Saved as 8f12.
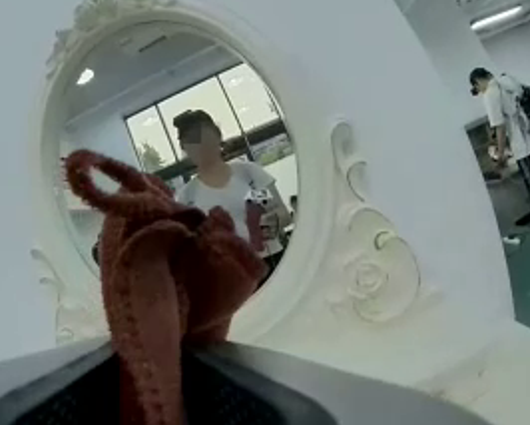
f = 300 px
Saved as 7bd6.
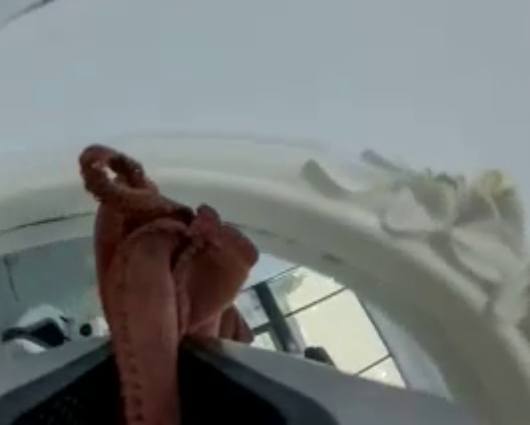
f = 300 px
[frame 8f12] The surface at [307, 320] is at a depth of 44.9 cm.
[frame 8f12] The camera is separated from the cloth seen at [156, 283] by 9.2 cm.
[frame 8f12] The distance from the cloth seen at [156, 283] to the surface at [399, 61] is 52.0 cm.
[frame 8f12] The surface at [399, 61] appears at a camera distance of 46.1 cm.
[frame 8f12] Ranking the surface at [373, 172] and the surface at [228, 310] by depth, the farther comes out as the surface at [373, 172].
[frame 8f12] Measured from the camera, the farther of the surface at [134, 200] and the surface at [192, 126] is the surface at [192, 126].
